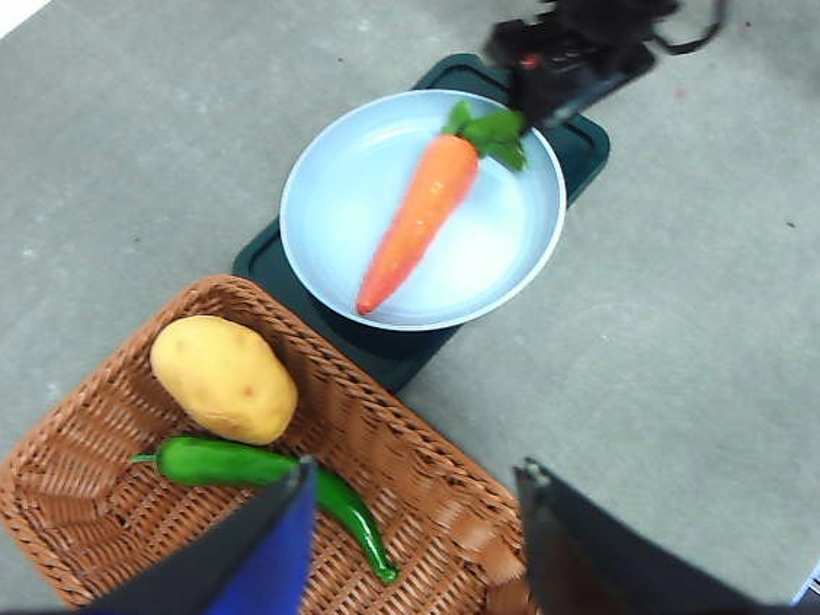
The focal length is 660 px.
Input: How far is the potato at (224,380) from the end of the gripper fingers?
Output: 26.9 centimeters
